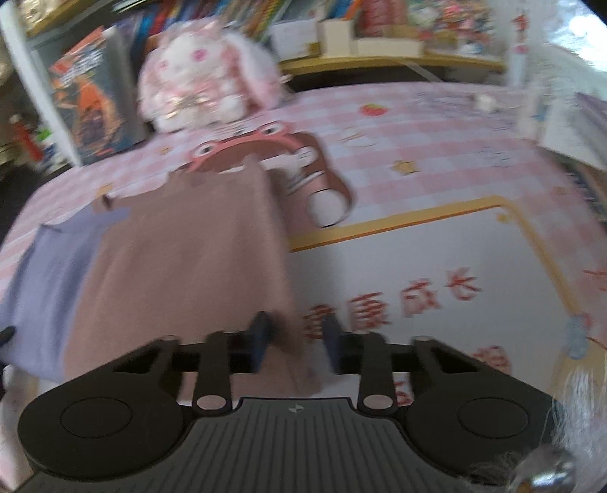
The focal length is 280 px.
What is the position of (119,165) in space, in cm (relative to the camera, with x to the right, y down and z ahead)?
(-28.3, -14.2, 38.2)

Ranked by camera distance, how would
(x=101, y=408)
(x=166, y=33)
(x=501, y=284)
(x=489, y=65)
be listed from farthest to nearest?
(x=489, y=65)
(x=166, y=33)
(x=501, y=284)
(x=101, y=408)

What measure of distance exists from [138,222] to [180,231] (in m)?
0.054

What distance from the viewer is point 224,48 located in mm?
299

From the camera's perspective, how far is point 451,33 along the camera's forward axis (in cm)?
35.7

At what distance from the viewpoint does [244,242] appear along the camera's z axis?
0.183 meters

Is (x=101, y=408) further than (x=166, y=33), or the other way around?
(x=166, y=33)

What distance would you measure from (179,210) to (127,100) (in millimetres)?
308

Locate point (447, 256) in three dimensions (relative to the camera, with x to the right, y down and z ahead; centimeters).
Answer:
(11.7, 0.3, 19.2)

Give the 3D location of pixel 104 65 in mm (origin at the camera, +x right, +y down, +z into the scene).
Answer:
(-297, -295, 295)

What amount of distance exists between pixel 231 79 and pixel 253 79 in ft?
0.098

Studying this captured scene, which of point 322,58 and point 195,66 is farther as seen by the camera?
point 322,58

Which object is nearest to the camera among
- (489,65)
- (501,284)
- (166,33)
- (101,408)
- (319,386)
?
(101,408)

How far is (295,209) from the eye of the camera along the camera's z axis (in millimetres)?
247

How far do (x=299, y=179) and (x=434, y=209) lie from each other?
0.129 metres

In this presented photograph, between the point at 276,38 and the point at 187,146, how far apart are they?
251mm

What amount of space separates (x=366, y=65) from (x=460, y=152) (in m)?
0.254

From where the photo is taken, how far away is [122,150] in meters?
0.413

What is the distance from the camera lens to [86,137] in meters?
0.382

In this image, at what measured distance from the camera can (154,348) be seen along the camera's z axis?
7.9cm

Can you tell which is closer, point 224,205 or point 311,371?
point 311,371

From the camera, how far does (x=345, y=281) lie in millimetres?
196

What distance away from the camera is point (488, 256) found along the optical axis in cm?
18.4
